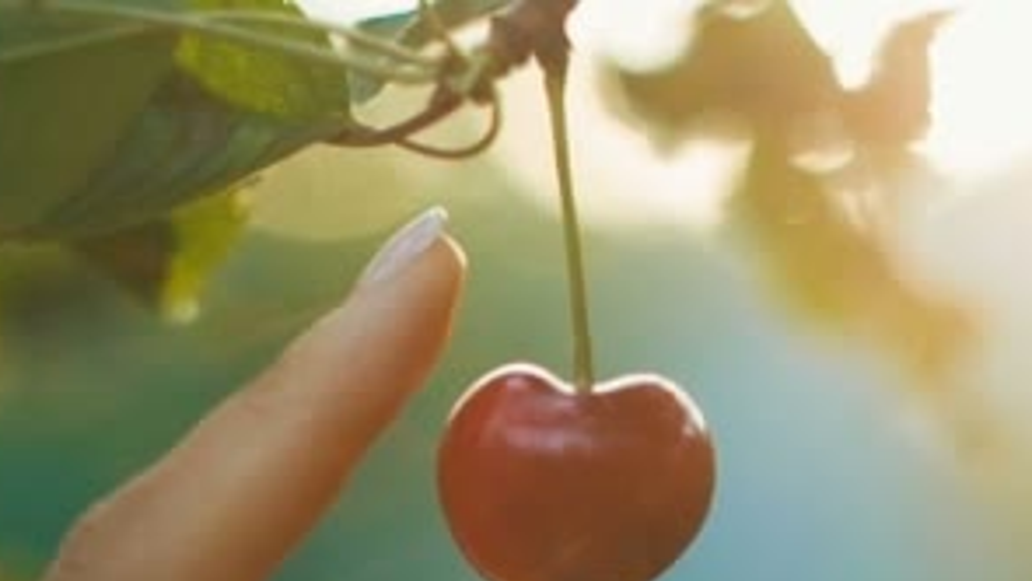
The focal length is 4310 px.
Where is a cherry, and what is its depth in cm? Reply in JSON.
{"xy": [571, 446], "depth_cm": 39.2}
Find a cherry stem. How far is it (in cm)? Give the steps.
Pixel: (571, 222)
Edge pixels: (557, 50), (585, 393)
Apparent span = √((585 - 557)² + (393 - 50)²) = 344 px
True span ≈ 2.9 cm
Distance from the camera = focal length · true span / apparent span = 4310 · 2.9 / 344 = 36.3 cm
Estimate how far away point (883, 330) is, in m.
0.458
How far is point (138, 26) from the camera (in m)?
0.341
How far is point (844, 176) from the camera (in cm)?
44.6
